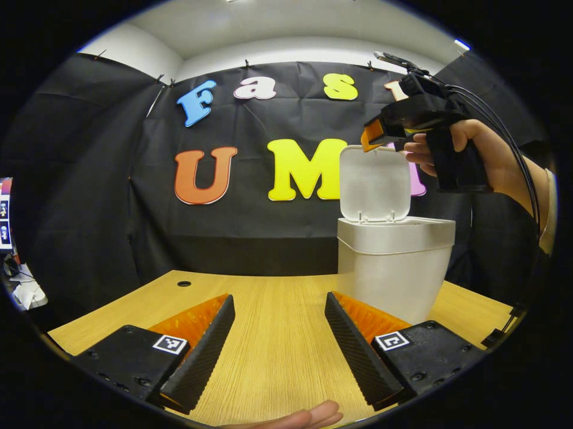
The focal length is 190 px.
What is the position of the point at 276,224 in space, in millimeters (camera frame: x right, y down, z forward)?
(-41, 46, 742)

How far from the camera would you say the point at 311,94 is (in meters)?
0.793

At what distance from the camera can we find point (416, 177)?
707mm

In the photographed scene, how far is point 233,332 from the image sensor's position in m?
0.328

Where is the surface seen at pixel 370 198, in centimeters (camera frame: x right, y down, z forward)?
(19.9, -4.5, 42.1)

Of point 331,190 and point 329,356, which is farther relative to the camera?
point 331,190

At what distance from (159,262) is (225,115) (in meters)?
0.826

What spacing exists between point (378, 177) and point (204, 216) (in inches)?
25.20

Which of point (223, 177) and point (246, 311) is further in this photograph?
point (223, 177)

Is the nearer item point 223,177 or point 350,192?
point 350,192

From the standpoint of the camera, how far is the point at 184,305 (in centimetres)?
42.1

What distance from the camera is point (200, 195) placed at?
72.5 centimetres

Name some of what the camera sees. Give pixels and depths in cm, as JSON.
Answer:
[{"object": "desktop", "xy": [271, 333], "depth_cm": 33.4}, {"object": "garbage bin", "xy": [395, 266], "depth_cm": 24.9}, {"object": "raised lid", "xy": [374, 183], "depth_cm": 41.5}]

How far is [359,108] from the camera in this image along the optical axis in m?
0.796

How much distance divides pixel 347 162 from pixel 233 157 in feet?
1.681

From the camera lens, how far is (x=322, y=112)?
2.604ft

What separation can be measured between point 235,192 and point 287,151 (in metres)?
0.292

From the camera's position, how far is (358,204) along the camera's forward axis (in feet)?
1.392
